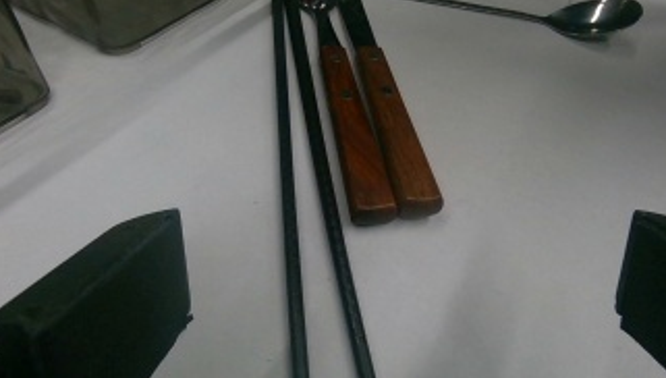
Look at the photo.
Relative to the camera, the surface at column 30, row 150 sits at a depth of 17.3 centimetres.
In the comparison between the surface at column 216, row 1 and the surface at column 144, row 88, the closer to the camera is the surface at column 144, row 88.
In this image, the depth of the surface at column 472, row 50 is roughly 24.3 centimetres.
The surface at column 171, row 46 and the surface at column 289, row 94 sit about 6.5 centimetres from each other.
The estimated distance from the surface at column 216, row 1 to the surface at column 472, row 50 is 14.1 centimetres.
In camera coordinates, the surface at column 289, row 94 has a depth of 20.4 centimetres.
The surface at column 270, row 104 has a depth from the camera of 20.0 centimetres.
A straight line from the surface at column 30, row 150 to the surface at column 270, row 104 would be 9.2 centimetres long.
